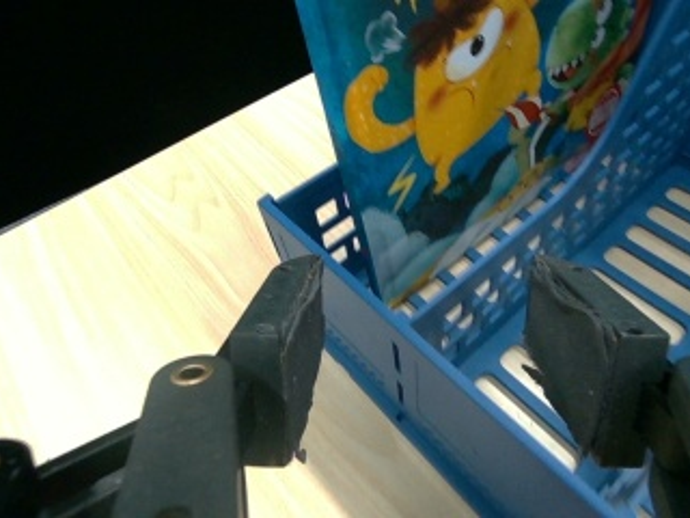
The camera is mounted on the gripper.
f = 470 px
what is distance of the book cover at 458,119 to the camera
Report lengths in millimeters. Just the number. 209
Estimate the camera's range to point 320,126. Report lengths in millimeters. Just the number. 381
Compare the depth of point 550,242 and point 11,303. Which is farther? point 11,303
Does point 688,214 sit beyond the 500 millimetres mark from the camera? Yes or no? No.
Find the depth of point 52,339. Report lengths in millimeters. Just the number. 289
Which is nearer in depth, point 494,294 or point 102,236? point 494,294
